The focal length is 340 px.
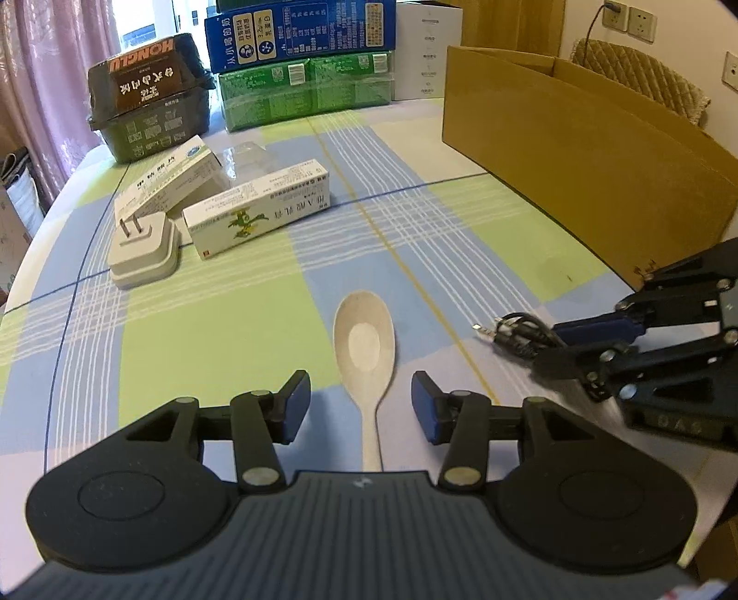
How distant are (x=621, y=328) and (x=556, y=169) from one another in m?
0.182

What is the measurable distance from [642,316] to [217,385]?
0.779 feet

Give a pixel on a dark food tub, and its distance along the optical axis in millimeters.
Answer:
(148, 97), 346 millimeters

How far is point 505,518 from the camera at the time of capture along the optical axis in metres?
0.045

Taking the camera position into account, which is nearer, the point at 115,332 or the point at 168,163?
the point at 115,332

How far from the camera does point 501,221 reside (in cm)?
28.6

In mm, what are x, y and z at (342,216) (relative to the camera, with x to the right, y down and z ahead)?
(-17, -68, 293)

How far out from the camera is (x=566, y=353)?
0.148 metres

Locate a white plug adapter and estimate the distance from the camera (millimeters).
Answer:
(143,249), 233 millimeters

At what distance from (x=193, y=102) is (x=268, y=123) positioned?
0.121 meters

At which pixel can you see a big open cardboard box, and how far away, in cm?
(591, 162), 21.9 cm

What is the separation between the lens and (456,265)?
9.83 inches

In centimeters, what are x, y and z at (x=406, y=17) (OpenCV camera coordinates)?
(6.8, -43.4, 40.7)

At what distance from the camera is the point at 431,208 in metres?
0.299

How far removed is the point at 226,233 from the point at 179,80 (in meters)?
0.303

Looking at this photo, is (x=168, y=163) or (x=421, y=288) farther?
(x=168, y=163)

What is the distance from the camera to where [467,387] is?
0.181 metres

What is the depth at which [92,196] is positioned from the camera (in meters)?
0.353

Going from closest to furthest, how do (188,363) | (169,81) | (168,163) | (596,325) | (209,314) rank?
(596,325), (188,363), (209,314), (168,163), (169,81)

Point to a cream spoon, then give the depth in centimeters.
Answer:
[365,351], 19.4 centimeters

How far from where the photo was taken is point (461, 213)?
295mm
